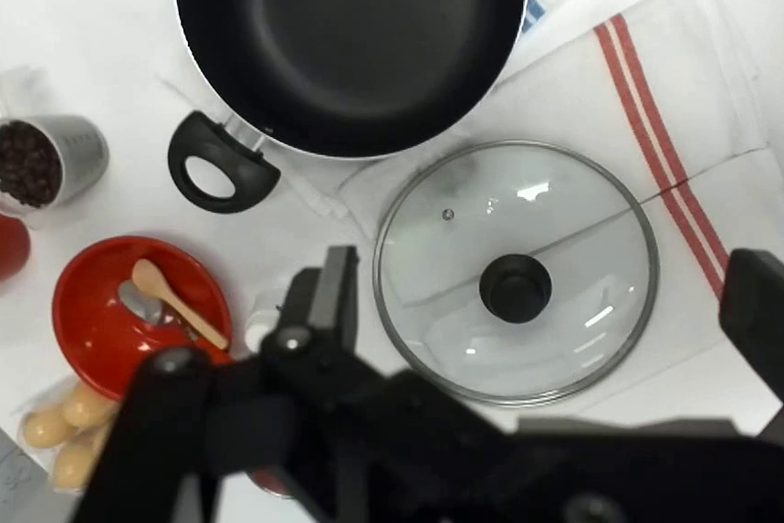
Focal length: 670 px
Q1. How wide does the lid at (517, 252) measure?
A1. The width across the lid at (517, 252) works out to 0.248 m.

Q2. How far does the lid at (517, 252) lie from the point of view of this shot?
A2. The distance from the camera to the lid at (517, 252) is 0.593 m.

